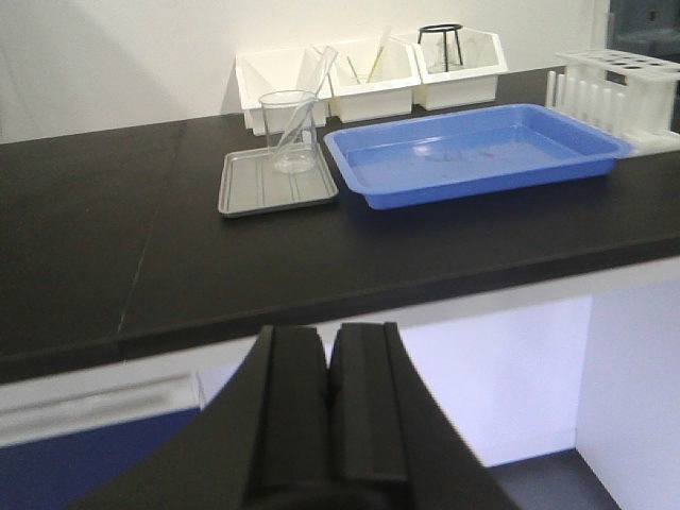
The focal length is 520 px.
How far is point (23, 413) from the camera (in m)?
0.461
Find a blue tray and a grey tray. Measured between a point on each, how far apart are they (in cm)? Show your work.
Blue tray: at (432, 158), depth ≈ 72.1 cm
Grey tray: at (253, 175), depth ≈ 73.4 cm
Difference in the image plane ≈ 25.0 cm
Depth difference = 73.4 - 72.1 = 1.3 cm
Distance = sqrt(difference in the image plane^2 + depth difference^2) = sqrt(25.0^2 + 1.3^2) = 25.0 cm
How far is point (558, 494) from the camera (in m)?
1.081
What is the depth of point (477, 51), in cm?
100.0
